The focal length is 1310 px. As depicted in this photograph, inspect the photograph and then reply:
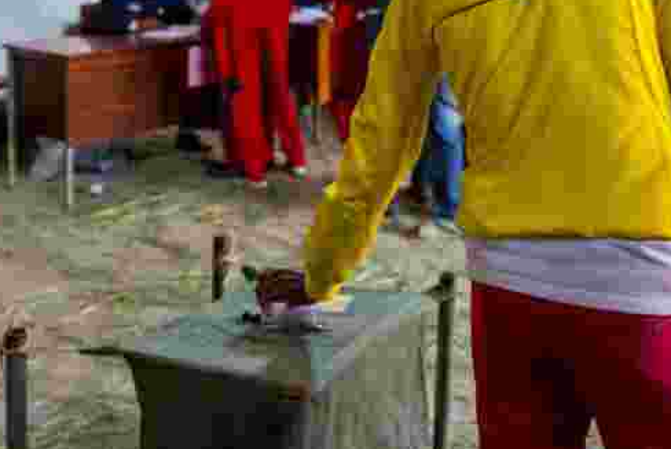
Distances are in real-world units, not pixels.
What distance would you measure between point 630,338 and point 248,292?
903 mm

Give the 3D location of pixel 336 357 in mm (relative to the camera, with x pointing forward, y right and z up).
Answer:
(2032, 2, -203)

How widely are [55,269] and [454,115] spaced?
5.69 ft

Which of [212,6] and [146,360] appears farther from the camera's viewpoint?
[212,6]

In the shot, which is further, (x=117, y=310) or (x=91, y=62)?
(x=91, y=62)

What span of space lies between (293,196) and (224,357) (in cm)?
425

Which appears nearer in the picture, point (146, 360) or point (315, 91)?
point (146, 360)

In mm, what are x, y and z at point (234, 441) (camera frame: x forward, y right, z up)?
(2068, -155, -334)

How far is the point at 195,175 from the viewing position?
6.72 metres

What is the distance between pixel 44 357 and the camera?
4142 millimetres

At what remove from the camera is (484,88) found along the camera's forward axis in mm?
1781

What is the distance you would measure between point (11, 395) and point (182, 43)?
438 centimetres

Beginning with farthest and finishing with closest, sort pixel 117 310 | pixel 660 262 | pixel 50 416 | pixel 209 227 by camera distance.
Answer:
pixel 209 227 > pixel 117 310 > pixel 50 416 > pixel 660 262

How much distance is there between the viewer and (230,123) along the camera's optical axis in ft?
21.0

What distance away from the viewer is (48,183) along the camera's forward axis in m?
6.43

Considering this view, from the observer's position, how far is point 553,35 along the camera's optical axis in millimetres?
1711

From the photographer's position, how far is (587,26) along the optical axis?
66.7 inches

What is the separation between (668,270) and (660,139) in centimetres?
17

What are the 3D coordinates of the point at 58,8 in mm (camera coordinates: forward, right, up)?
(7720, -1615, 1258)

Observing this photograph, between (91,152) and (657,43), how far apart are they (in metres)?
5.29

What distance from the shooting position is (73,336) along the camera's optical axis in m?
4.36

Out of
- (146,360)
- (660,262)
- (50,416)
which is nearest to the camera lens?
(660,262)

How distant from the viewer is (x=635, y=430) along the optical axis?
1755 mm
